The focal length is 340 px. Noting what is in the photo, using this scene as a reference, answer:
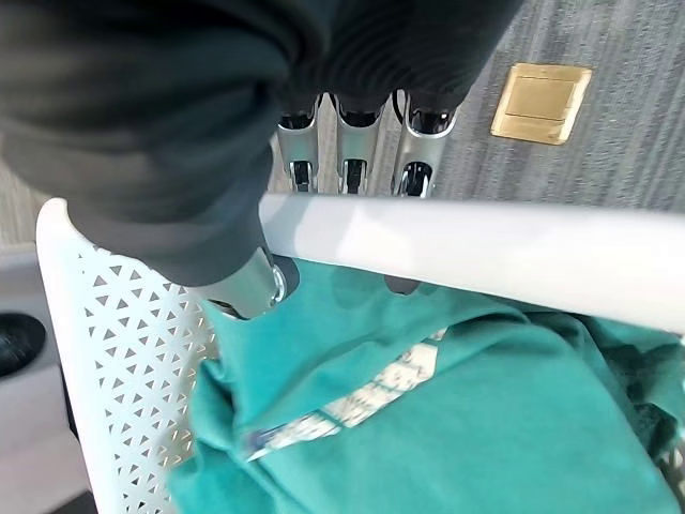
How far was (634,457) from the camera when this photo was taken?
0.403ft

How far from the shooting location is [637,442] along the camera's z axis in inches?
4.91

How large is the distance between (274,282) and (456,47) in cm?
7.3

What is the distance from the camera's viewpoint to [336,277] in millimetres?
132

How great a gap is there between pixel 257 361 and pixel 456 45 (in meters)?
0.124

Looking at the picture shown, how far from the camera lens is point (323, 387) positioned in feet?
0.462

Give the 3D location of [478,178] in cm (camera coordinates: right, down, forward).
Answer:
(31.0, -19.3, 69.0)

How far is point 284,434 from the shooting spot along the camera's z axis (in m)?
0.149

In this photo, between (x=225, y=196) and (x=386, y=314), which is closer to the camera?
(x=225, y=196)

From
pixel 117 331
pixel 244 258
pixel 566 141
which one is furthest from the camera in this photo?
pixel 566 141

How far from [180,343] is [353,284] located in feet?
0.356

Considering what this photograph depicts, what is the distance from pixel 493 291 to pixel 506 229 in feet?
0.051

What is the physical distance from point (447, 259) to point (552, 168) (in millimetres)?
702

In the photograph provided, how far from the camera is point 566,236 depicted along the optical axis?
0.067m

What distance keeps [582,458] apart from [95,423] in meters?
0.206

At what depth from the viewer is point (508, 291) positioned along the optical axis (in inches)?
3.03

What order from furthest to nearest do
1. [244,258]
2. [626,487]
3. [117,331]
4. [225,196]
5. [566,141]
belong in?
[566,141]
[117,331]
[626,487]
[244,258]
[225,196]

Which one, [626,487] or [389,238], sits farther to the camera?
[626,487]

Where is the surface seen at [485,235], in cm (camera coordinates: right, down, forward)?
(3.5, -0.8, 7.5)

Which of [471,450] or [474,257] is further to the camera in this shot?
[471,450]

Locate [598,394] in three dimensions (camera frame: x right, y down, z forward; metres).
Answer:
(0.103, 0.046, 0.128)

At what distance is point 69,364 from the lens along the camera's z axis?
14.3 cm

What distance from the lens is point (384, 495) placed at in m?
0.141
